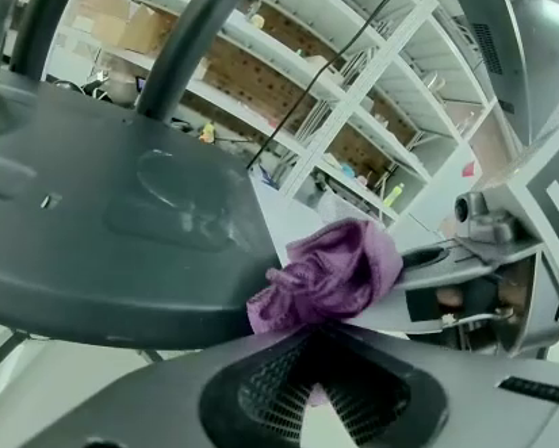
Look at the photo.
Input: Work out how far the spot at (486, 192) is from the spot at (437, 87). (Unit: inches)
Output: Just about 65.3 in.
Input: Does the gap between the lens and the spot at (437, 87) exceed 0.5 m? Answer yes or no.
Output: Yes
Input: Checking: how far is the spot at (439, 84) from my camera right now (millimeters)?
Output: That's 1014 mm.
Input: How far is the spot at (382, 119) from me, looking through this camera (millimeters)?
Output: It's about 1322 mm away.
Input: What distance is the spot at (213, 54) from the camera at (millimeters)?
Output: Estimated at 1411 mm.
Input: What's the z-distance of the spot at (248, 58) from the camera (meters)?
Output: Its depth is about 1.446 m.
